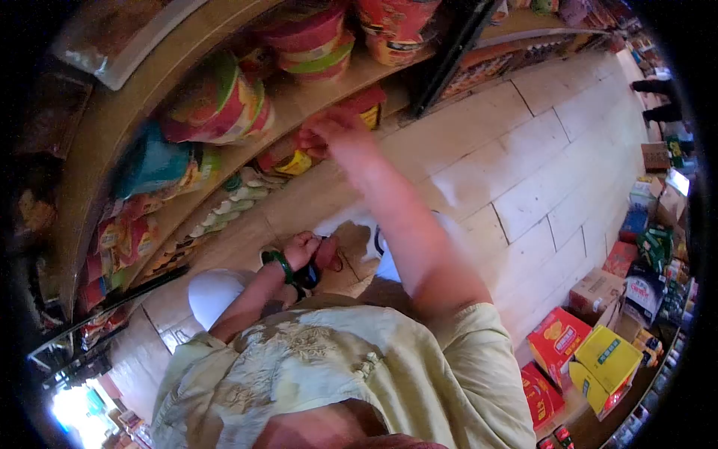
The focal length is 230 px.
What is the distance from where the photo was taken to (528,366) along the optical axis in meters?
0.777

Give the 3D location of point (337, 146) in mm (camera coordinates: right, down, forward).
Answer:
(-16, -89, 252)

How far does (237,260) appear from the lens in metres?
0.842

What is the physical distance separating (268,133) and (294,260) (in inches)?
9.88

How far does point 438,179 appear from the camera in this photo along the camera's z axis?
760 mm

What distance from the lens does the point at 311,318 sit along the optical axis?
0.918 feet

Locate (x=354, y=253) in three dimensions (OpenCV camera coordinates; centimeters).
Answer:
(1.0, 9.8, 79.8)

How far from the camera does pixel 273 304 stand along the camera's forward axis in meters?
0.374

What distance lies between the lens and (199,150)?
307 mm

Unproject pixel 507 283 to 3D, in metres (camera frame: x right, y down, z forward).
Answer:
(0.663, 0.249, 0.792)

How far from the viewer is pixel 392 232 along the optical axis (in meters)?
0.267

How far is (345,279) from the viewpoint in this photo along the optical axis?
807 mm

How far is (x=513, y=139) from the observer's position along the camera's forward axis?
710mm
